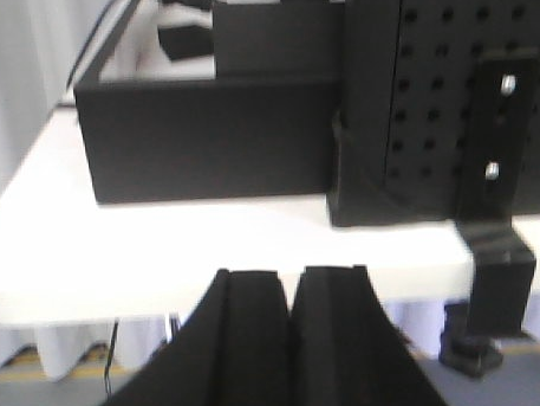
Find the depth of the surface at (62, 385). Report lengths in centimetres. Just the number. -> 130.9
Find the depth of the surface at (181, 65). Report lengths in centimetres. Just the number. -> 47.1
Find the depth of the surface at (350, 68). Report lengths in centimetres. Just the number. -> 25.9
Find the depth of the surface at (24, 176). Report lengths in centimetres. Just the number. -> 35.9
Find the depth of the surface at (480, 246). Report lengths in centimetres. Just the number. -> 28.9
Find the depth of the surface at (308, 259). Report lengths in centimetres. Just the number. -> 28.9
